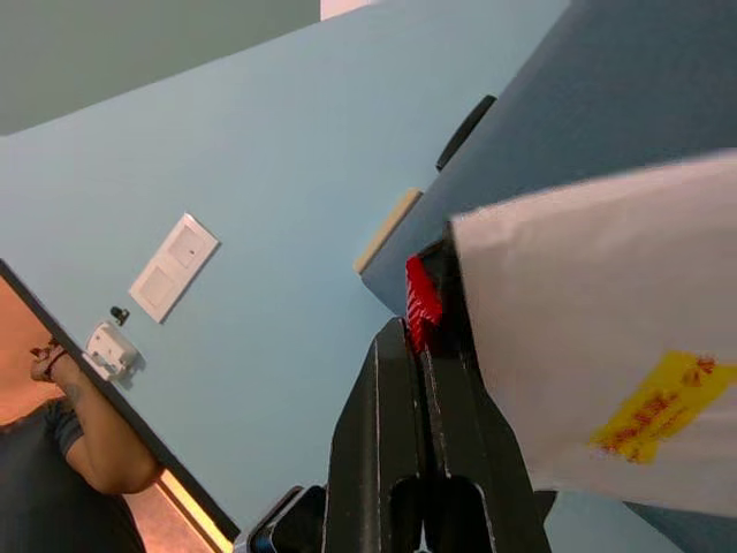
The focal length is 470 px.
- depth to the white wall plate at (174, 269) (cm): 78
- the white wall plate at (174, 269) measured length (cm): 17
